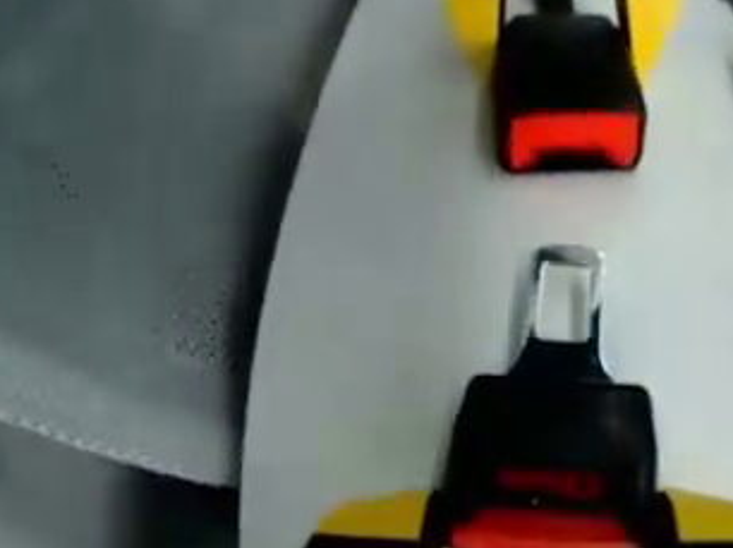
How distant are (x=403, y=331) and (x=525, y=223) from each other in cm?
5.4

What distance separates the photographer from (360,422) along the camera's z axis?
14.6cm

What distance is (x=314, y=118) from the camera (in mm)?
217

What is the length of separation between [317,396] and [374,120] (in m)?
0.113

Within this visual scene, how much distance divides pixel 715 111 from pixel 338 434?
185 mm

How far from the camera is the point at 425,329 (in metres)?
0.154

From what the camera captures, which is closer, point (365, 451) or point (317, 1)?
point (365, 451)

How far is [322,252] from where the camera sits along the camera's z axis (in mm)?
179

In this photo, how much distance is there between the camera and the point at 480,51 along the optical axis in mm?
177

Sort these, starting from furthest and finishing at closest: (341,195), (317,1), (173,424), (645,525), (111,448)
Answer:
(317,1)
(341,195)
(173,424)
(111,448)
(645,525)

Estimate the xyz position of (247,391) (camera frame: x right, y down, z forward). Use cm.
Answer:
(-4.5, 4.1, 17.9)

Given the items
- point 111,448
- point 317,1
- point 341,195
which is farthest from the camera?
point 317,1

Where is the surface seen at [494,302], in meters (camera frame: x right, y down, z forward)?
(0.039, 0.009, 0.151)

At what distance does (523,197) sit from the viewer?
16.6 centimetres

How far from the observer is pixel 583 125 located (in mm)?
145

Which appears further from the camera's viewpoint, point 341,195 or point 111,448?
point 341,195

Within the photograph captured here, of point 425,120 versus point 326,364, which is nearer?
point 326,364

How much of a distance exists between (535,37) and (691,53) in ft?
0.273

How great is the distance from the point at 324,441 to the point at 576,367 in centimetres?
7.7

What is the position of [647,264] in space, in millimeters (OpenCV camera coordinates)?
(87, -3, 140)

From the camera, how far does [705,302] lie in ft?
0.420

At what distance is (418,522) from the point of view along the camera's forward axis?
0.298ft

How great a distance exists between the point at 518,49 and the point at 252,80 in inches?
4.96
